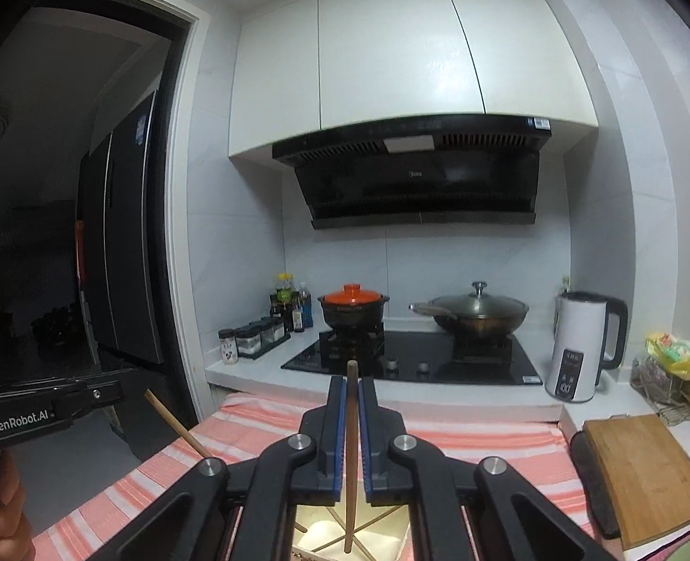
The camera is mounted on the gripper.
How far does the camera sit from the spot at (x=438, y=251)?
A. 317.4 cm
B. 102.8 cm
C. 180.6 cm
B
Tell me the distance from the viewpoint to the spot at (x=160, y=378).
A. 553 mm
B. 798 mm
B
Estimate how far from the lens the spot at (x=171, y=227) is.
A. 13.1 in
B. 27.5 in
B
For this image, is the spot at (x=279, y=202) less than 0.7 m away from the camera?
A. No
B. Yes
A
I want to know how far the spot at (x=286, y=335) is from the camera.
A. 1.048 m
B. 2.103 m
A
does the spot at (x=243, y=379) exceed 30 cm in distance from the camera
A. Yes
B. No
A
